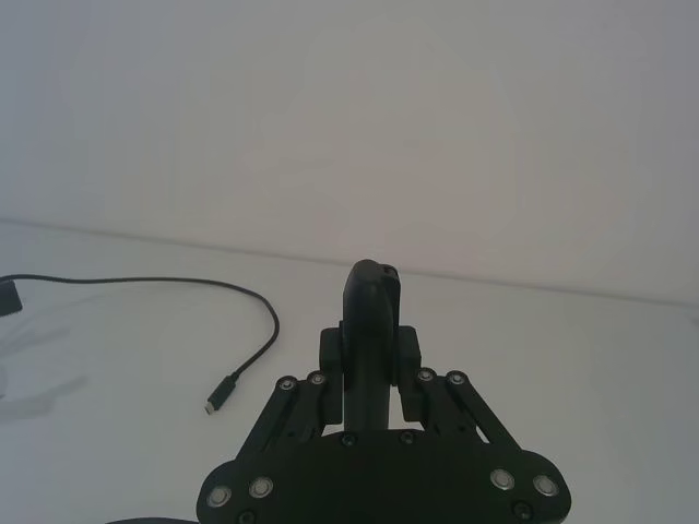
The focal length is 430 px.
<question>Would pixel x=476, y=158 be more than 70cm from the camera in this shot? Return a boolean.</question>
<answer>False</answer>
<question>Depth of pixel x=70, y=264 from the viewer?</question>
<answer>About 54.8cm</answer>
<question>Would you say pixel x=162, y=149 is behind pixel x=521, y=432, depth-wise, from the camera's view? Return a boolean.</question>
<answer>True</answer>
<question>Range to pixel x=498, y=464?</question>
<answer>About 10.4cm</answer>
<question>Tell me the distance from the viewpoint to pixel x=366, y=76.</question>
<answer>About 47.7cm</answer>
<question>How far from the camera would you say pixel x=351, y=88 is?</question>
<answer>About 48.6cm</answer>
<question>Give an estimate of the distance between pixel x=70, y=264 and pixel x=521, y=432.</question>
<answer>About 55.4cm</answer>
